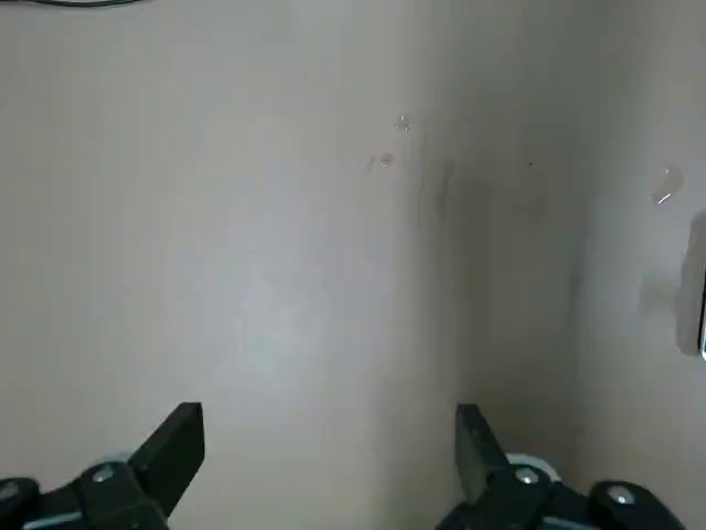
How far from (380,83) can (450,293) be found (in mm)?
297

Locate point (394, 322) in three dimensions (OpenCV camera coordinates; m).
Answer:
(0.056, 0.074, 0.610)

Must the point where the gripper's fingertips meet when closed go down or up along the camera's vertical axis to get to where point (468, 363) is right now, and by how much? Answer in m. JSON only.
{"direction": "down", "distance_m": 0.083}

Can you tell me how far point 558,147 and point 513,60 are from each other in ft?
0.419

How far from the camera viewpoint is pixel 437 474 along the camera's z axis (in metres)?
0.647

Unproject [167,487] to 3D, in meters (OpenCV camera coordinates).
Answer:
(-0.050, 0.058, 0.113)

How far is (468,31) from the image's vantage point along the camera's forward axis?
544 mm

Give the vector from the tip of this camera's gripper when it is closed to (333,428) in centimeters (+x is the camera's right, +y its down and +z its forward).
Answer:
(-2.3, 18.5, 48.2)

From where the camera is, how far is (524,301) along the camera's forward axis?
601mm

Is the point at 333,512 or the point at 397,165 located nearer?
the point at 397,165

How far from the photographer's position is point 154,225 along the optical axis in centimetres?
59.3

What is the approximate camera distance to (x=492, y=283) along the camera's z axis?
0.597m

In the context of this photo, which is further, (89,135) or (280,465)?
(280,465)

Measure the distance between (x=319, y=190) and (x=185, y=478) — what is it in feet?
1.597

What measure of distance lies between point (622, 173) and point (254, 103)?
0.501m

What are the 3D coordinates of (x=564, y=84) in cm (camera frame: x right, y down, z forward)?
(27.2, -24.3, 55.2)

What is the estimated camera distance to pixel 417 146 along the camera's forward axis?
569 mm

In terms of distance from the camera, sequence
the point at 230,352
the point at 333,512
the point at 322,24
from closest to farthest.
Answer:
the point at 322,24 < the point at 230,352 < the point at 333,512

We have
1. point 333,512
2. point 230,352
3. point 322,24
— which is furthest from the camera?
point 333,512

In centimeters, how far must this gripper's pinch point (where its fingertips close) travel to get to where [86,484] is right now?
8.0

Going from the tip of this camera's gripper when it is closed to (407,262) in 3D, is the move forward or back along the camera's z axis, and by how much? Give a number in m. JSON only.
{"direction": "forward", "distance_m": 0.439}

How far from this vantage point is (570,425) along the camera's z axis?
2.065ft

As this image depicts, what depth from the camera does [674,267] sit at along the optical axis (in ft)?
1.931

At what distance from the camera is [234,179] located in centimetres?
58.1

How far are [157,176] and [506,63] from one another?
19.20 inches

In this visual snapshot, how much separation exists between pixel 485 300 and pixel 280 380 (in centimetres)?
31.7

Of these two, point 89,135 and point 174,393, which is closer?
point 89,135
